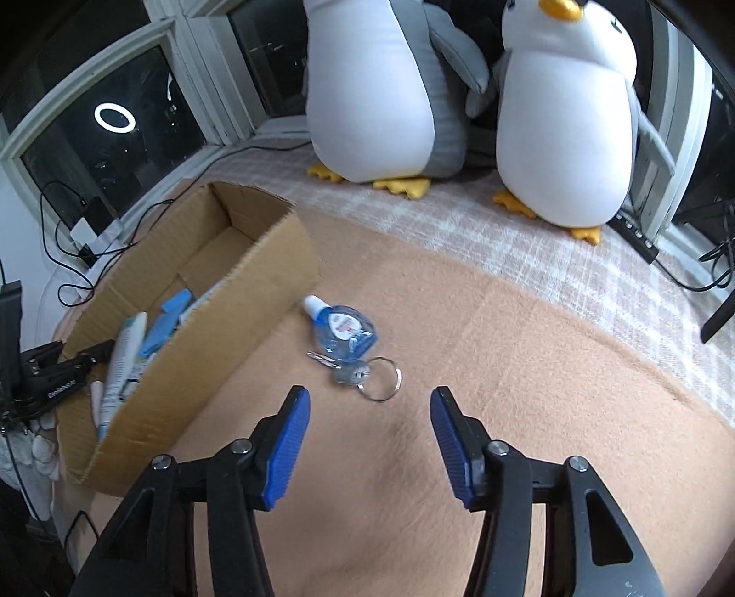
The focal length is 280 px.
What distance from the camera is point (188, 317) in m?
0.13

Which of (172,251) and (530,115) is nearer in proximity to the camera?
(530,115)

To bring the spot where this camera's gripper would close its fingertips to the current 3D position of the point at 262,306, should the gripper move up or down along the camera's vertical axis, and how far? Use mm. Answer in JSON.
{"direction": "up", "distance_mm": 44}

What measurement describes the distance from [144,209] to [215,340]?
0.50 meters

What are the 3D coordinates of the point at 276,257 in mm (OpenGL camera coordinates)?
(-54, 36, -158)

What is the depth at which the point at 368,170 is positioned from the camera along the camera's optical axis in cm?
24.4

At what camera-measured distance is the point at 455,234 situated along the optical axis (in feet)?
0.70

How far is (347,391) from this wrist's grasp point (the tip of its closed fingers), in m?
0.04

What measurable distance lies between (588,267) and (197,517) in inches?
13.32

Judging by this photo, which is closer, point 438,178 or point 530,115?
point 530,115

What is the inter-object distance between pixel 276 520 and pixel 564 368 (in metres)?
0.19

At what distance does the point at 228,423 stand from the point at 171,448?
2.37 inches

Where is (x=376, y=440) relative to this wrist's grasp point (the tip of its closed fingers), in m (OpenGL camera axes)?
(0.003, -0.029, -0.014)

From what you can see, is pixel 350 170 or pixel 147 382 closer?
pixel 147 382

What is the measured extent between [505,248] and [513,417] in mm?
129

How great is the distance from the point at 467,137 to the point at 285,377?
0.832 ft

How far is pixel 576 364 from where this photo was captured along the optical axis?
0.14 metres

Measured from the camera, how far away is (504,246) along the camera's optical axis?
19.8cm

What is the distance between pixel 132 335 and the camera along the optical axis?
0.19 m

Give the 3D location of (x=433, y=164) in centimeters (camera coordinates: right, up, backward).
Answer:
(5.9, 14.0, -22.6)

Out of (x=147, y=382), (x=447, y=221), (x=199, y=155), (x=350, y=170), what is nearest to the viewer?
(x=147, y=382)

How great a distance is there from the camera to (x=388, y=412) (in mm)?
150

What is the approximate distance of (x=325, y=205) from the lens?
0.876 feet

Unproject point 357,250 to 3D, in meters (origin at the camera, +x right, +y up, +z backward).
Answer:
(-0.009, 0.054, -0.219)

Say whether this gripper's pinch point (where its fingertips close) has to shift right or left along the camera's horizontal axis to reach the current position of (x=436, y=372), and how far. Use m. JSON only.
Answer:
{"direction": "right", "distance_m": 0.037}

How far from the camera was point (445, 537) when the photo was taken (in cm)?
10.7

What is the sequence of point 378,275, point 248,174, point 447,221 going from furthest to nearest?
point 248,174, point 447,221, point 378,275
